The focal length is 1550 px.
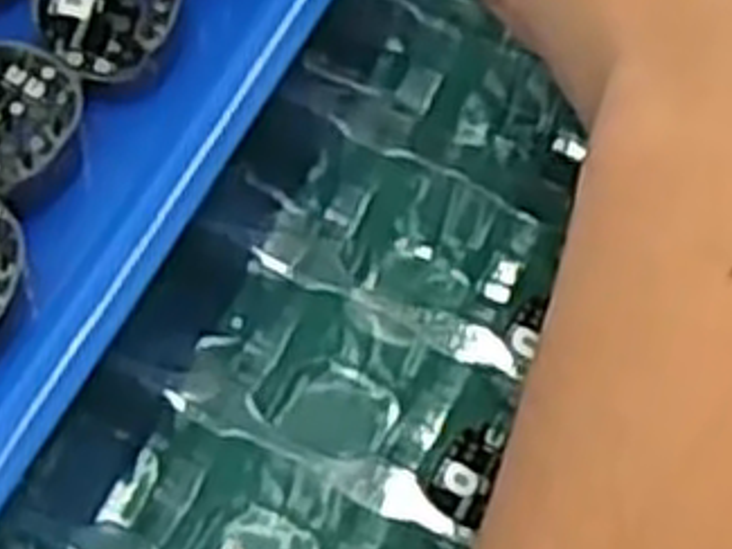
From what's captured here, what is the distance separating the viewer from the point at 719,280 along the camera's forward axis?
200mm

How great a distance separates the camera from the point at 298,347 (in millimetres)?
291

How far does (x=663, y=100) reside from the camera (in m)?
0.214

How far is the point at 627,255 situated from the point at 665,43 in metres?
0.035

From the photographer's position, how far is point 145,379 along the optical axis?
11.31 inches

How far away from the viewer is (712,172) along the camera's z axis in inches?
8.10

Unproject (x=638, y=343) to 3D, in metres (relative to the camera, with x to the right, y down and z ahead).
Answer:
(0.035, 0.009, 0.199)

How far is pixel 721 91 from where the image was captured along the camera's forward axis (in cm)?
21.3

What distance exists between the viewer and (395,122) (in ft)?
0.991

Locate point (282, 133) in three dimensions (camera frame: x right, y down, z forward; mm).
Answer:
(-16, -28, 306)

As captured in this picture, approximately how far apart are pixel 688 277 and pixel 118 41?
122mm

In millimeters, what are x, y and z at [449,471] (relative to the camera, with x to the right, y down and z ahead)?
(15, 35, 277)

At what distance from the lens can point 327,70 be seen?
1.049ft

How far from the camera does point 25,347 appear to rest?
25.4 cm
